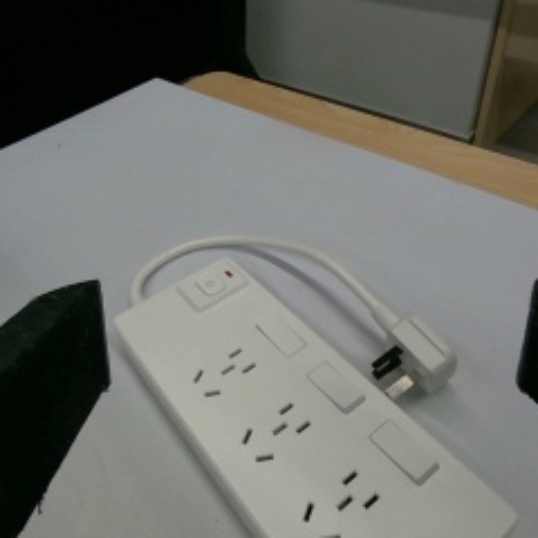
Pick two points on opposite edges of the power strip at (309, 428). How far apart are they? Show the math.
Physical size ≈ 8.4 cm
Opposite edges: (239, 507), (357, 375)
Size in pixels = √((357 − 239)² + (507 − 375)²) = 177 px
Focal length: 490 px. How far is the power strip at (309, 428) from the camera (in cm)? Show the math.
Depth = focal length × physical size / size in pixels = 490 × 8.4 / 177 = 23.3 cm
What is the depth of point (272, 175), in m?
0.43
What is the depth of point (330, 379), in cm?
24.4
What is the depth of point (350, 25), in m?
1.54
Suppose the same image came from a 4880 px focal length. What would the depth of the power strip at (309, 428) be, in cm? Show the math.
Depth = focal length × physical size / size in pixels = 4880 × 8.4 / 177 = 231.6 cm
